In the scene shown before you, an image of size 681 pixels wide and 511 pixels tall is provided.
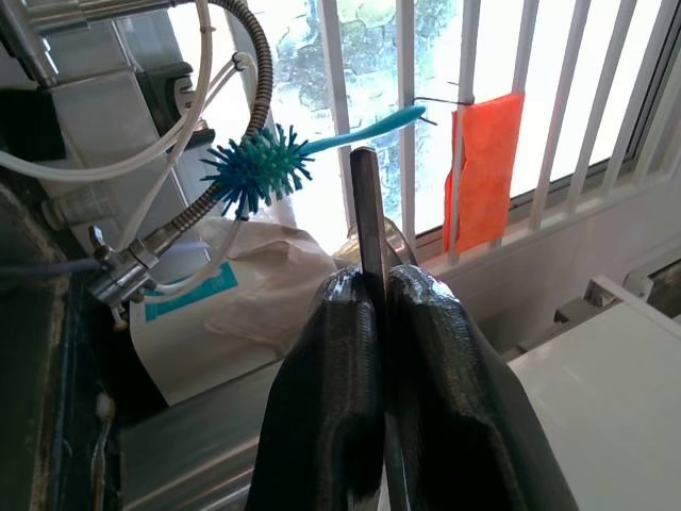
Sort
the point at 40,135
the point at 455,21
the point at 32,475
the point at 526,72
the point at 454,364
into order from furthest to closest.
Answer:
the point at 526,72, the point at 455,21, the point at 40,135, the point at 32,475, the point at 454,364

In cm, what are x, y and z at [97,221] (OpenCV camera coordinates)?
(-25.7, -3.4, 44.5)

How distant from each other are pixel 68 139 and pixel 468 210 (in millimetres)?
597

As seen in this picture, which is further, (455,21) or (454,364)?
(455,21)

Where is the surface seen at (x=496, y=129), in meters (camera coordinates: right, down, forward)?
(0.248, -0.203, 0.687)

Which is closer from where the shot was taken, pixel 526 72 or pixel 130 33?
pixel 130 33

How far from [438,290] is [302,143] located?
296mm

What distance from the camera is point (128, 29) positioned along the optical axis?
1.402ft

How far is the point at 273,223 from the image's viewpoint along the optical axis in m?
0.50

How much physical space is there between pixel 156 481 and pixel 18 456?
0.314 feet

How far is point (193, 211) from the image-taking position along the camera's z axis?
0.34 metres

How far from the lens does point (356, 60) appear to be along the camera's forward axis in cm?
55.2

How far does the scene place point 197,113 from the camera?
15.48 inches

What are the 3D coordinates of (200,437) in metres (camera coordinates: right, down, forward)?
(-0.119, 0.153, 0.356)

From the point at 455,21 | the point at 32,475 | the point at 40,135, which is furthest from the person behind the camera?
the point at 455,21

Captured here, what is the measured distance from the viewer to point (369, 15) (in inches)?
20.83

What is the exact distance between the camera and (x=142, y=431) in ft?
1.19

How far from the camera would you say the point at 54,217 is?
0.42 metres

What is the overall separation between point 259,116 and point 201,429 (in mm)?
268

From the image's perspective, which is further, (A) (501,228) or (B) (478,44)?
(A) (501,228)

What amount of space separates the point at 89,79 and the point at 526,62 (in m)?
0.60

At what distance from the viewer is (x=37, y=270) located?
1.331ft

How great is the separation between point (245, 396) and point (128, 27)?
1.253ft
